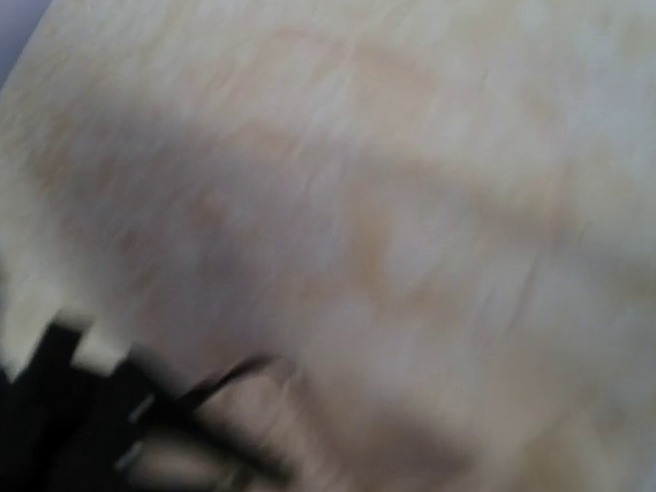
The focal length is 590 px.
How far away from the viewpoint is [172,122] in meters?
0.367

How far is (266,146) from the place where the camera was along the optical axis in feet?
1.009

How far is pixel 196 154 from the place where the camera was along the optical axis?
1.119ft

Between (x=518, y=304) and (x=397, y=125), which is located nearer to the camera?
(x=518, y=304)

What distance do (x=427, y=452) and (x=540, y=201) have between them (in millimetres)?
102

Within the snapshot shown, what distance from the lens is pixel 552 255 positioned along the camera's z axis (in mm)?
203

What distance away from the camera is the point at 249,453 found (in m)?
0.212

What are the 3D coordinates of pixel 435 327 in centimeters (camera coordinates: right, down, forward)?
(4.1, 3.1, 22.1)

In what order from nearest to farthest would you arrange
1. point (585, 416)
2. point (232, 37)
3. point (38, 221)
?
1. point (585, 416)
2. point (232, 37)
3. point (38, 221)

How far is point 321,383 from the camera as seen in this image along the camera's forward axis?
243 mm

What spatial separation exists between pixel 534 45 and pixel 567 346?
12.5 centimetres

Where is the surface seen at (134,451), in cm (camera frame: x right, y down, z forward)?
(-6.3, 6.7, 18.0)

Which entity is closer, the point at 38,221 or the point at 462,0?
the point at 462,0

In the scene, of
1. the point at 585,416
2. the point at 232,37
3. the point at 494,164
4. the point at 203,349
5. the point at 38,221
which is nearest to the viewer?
the point at 585,416

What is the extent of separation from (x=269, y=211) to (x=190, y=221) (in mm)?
58

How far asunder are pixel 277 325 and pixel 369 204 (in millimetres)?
69

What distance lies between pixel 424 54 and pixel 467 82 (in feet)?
0.098

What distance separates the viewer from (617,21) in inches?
8.43

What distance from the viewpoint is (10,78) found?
1.953 ft

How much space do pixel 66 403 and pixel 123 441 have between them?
0.022m

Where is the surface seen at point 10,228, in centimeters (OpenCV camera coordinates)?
(-27.3, -1.5, 46.8)

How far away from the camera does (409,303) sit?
23.1 cm

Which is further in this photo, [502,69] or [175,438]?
[502,69]
